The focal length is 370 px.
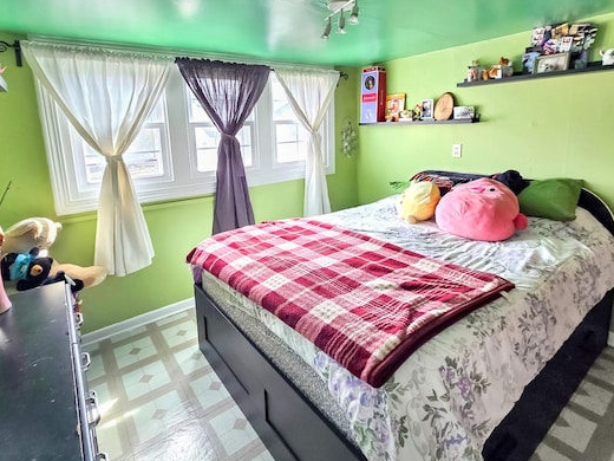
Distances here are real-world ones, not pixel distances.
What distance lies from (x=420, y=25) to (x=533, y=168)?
4.21 feet

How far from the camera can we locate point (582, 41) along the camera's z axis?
2161mm

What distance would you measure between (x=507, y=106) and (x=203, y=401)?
9.28 ft

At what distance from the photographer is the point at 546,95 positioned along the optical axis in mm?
2415

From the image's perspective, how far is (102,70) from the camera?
98.5 inches

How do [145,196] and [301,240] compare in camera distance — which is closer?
[301,240]

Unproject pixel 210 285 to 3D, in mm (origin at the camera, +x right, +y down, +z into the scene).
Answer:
(-574, 327, 2239)

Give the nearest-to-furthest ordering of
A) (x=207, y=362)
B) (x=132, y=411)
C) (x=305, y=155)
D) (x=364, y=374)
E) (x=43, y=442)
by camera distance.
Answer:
(x=43, y=442)
(x=364, y=374)
(x=132, y=411)
(x=207, y=362)
(x=305, y=155)

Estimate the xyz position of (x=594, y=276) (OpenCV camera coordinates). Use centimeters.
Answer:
(152, 24, 190)

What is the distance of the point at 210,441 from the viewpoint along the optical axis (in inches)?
73.6

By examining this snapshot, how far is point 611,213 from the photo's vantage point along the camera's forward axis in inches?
89.2

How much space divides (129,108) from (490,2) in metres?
2.37

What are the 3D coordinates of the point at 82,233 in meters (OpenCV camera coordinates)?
(-1.59, 0.02, 2.67)

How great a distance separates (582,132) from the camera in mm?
2309

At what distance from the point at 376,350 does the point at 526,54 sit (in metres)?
2.38

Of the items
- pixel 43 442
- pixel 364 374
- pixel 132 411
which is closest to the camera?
pixel 43 442

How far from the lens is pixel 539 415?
5.35 feet

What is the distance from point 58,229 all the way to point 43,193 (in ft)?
0.84

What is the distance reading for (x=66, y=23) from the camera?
2.08m

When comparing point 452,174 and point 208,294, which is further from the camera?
point 452,174

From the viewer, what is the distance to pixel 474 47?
9.05ft

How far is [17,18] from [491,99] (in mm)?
3032

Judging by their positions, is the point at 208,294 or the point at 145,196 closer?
the point at 208,294
